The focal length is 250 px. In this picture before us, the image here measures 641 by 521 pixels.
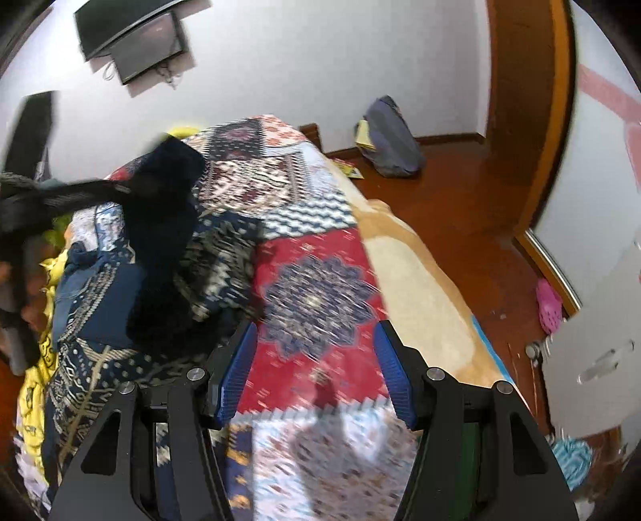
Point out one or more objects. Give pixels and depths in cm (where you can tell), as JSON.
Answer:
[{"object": "tan blanket", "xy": [421, 305], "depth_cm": 23.1}, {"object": "wooden floor", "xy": [453, 192], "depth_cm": 110.7}, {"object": "pink shoe", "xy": [549, 309]}, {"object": "patchwork bedspread", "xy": [317, 289], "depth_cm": 24.4}, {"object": "yellow cloth", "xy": [36, 385]}, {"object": "grey bag", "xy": [389, 140], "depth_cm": 117.4}]

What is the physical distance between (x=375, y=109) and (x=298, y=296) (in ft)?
4.27

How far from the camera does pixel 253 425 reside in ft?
0.54

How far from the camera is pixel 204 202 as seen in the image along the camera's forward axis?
44.7 centimetres

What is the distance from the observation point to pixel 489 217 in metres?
0.96

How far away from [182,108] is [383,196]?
3.916 feet

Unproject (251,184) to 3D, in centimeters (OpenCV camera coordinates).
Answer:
(-12.7, -16.6, 48.2)

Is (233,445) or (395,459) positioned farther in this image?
(233,445)

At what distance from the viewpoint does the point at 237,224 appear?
30.9cm

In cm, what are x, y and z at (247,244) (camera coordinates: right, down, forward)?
(-8.0, -2.5, 29.6)

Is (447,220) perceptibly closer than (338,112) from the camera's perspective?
Yes

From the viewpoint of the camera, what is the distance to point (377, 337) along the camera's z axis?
110mm

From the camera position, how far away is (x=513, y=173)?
1156 millimetres

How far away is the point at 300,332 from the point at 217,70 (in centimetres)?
136.7

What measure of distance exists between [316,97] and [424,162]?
73.3 centimetres

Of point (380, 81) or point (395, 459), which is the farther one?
point (380, 81)

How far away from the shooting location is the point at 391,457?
0.435ft

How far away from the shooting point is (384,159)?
1219mm
